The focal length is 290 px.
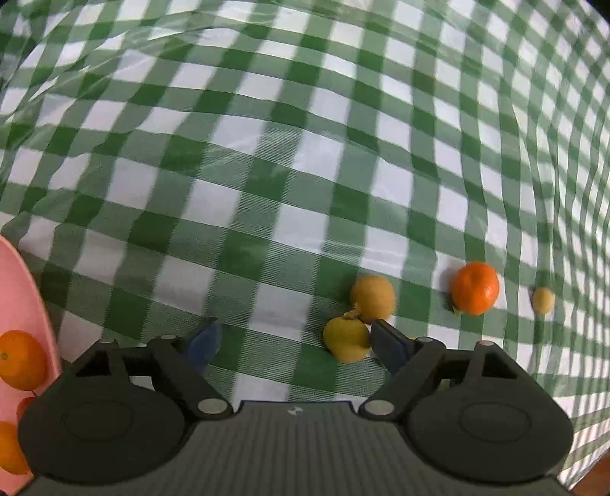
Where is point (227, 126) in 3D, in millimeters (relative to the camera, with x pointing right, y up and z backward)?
(-51, 93, -188)

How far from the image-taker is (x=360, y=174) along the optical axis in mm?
200

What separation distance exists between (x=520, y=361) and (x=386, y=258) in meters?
0.18

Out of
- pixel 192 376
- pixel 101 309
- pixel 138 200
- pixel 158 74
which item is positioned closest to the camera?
pixel 192 376

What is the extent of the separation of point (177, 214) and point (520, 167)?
34.6cm

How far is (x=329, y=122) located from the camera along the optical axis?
0.21 metres

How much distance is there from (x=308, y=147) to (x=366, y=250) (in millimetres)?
85

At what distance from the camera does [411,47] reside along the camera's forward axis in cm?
23.3

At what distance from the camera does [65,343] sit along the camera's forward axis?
129mm

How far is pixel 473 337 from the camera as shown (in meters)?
0.19

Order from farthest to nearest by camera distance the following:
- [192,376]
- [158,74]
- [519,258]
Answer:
[519,258] > [158,74] > [192,376]

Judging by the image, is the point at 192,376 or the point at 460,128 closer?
the point at 192,376

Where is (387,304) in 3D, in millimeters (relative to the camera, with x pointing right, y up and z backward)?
(53, -29, -159)

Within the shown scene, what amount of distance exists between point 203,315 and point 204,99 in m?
0.16

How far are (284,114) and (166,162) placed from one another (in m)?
0.10

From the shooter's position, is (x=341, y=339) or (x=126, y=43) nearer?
(x=341, y=339)

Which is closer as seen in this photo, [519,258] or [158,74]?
[158,74]

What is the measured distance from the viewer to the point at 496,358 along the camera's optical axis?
77mm

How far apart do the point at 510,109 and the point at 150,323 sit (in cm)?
42.6

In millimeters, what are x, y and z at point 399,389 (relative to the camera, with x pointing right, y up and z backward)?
(27, -36, -66)

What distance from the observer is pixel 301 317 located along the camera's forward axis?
0.17 m

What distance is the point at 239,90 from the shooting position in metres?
0.20

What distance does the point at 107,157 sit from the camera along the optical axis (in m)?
0.16
